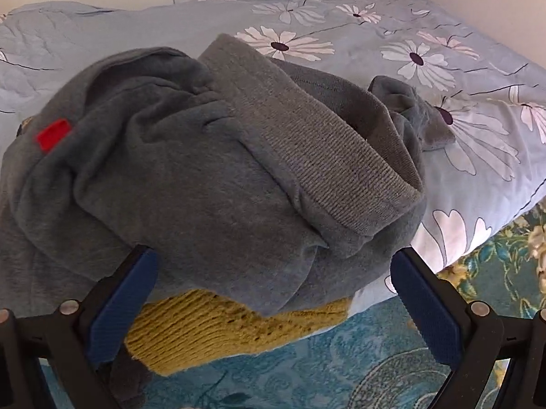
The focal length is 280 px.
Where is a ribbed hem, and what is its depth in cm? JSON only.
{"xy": [337, 167], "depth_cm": 14.7}
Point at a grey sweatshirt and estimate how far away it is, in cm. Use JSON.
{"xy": [270, 182], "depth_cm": 15.1}
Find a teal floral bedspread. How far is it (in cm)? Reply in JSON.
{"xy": [362, 378], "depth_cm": 18.7}
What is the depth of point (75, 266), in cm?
11.7
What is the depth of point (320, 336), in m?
0.22
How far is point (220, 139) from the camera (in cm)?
15.7
